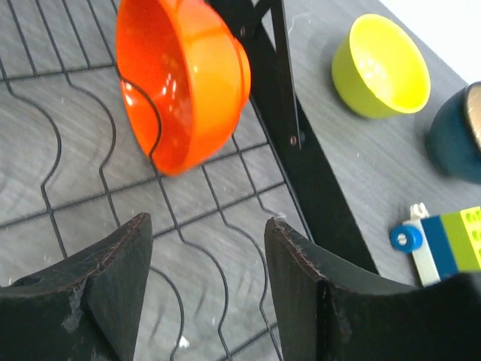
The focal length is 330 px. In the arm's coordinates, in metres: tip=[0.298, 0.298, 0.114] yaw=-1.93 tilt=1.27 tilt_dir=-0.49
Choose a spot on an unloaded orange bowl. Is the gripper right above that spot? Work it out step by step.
Unloaded orange bowl: at (158, 31)
Going straight down, the gripper lands at: (156, 254)
Offset right in the image: about -0.023 m
Offset up in the image: about 0.136 m
Image right, in the arm's axes = (cos(yaw), sin(yaw)) = (cos(-1.93), sin(-1.93)) = (-0.352, -0.936)
Image up, in the arm's axes = (-sin(yaw), cos(yaw)) = (0.936, -0.352)
Move = offset right * image right + offset up * image up = -0.023 * (-0.352, -0.936) + 0.136 * (0.936, -0.352) = (0.135, -0.026) m
Goal = tip + move = (0.298, 0.298) + (0.135, -0.026) = (0.433, 0.272) m
Distance to move = sqrt(0.135^2 + (-0.026)^2) = 0.137 m
Lined up (within 0.02 m)? 0.137 >= 0.02, so no
